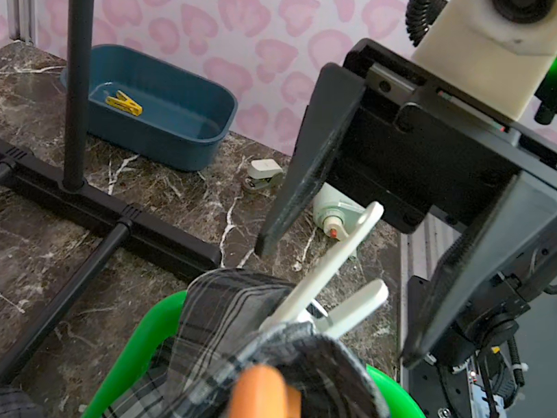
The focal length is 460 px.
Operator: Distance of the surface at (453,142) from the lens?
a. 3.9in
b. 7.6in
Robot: b. 7.6in
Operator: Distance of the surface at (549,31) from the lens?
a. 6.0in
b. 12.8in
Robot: a. 6.0in
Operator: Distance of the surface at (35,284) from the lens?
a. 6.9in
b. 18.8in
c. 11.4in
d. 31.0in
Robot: b. 18.8in
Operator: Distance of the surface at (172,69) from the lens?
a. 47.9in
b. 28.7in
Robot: b. 28.7in
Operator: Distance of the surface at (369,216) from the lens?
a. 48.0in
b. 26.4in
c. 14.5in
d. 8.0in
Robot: d. 8.0in
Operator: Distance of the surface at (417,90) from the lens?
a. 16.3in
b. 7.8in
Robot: b. 7.8in
